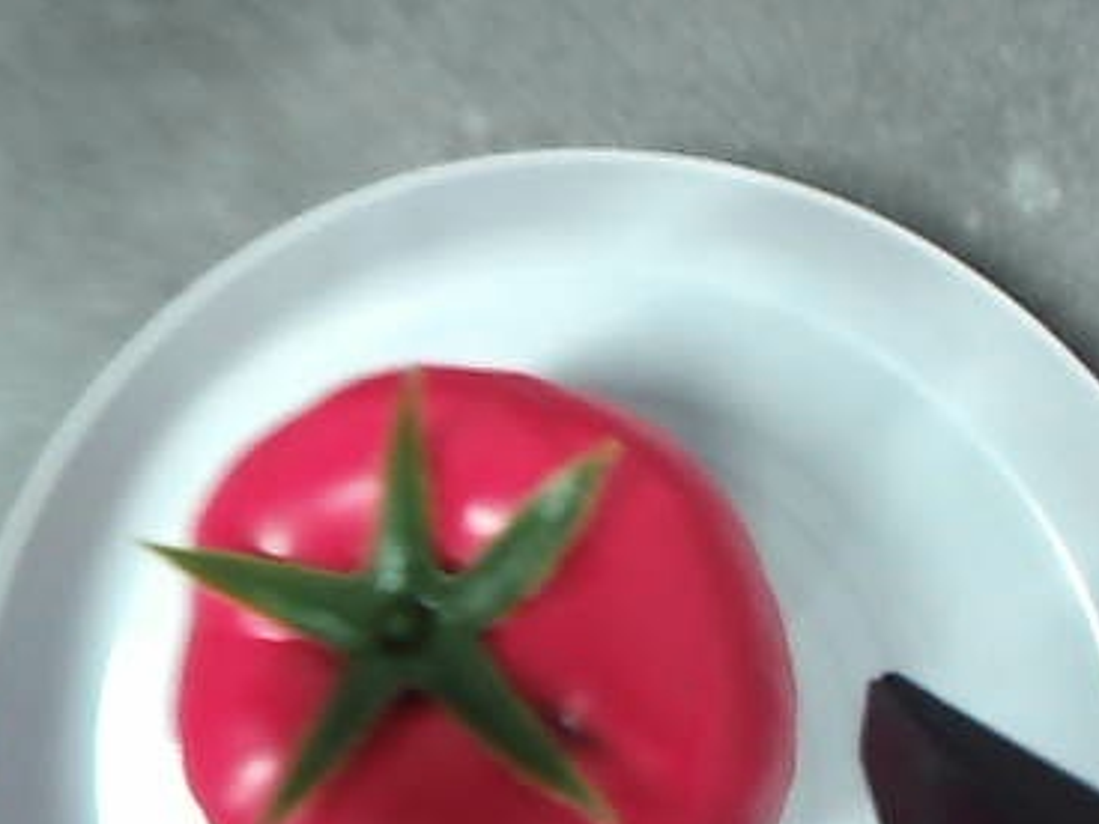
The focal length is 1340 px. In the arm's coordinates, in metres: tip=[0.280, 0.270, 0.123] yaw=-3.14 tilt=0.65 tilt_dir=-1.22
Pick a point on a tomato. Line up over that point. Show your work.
Tomato: pixel (479, 676)
Where the gripper would land: (494, 723)
Offset right in the picture: about -0.002 m
Offset up in the picture: about 0.005 m
Picture right, in the arm's axes = (cos(yaw), sin(yaw)) = (cos(-3.14), sin(-3.14)) = (-1.000, -0.002)
Picture up, in the arm's axes = (-sin(yaw), cos(yaw)) = (0.002, -1.000)
Move = offset right * picture right + offset up * picture up = -0.002 * (-1.000, -0.002) + 0.005 * (0.002, -1.000) = (0.002, -0.005) m
Target = tip + move = (0.280, 0.270) + (0.002, -0.005) = (0.282, 0.265) m
Length of the move = sqrt(0.002^2 + (-0.005)^2) = 0.005 m
Lined up already (within 0.02 m)? 0.005 < 0.02, so yes
